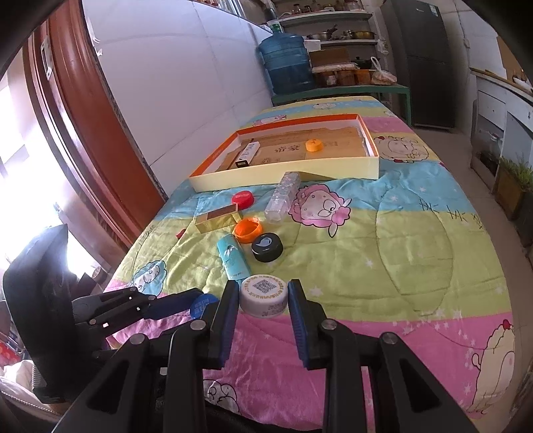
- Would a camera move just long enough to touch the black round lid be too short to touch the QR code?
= no
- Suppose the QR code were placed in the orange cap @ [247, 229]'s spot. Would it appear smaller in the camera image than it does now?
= yes
